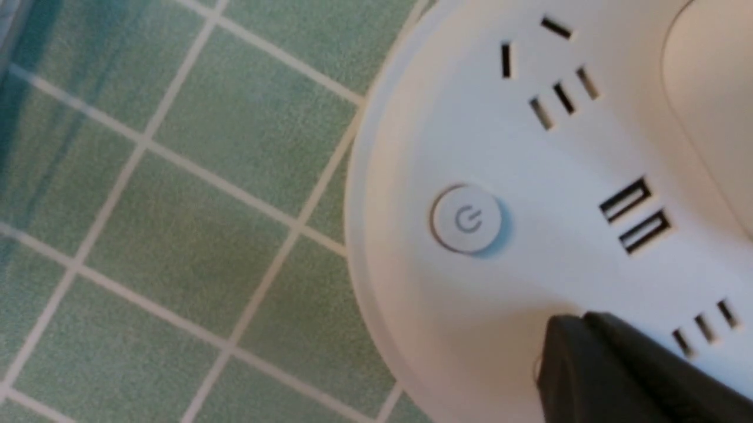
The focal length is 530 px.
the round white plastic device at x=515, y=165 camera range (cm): 11.8
